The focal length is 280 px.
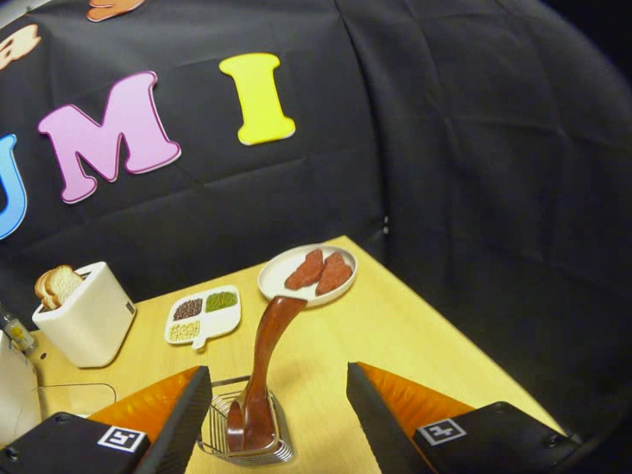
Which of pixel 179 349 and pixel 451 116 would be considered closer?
pixel 179 349

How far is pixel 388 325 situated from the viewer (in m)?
0.372

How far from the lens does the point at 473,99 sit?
1.674ft

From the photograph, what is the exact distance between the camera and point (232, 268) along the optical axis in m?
0.744

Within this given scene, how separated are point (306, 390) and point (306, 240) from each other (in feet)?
1.845

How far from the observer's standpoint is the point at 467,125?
0.563m

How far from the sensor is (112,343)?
0.386 m

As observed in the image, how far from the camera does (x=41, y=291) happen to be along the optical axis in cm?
30.4

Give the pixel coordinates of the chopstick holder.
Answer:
[247,440]

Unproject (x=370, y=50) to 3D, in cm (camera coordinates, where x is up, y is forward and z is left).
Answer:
(64.8, 65.4, -19.7)

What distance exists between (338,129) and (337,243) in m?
0.377

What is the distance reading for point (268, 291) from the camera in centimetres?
50.9

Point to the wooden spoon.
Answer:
(266, 363)

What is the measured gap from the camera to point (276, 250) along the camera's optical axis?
78.2 centimetres

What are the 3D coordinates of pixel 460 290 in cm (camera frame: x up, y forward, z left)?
(-17.8, 75.7, -45.3)

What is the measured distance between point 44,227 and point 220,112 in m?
0.607

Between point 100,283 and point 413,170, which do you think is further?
point 413,170

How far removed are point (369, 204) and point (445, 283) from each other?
380 mm

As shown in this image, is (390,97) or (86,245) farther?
(390,97)
